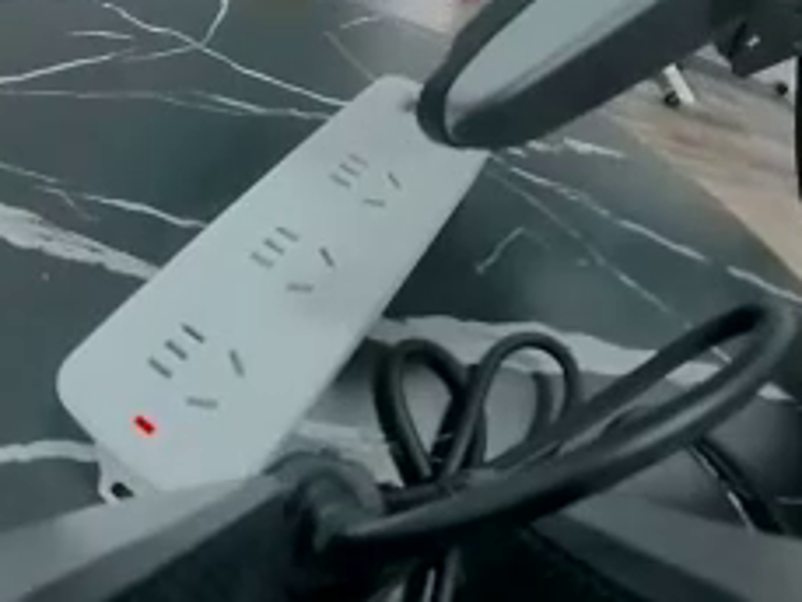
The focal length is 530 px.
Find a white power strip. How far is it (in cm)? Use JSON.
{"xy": [232, 341], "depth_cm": 12.8}
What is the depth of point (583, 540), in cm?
6.3
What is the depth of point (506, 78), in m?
0.094
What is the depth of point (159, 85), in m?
0.232
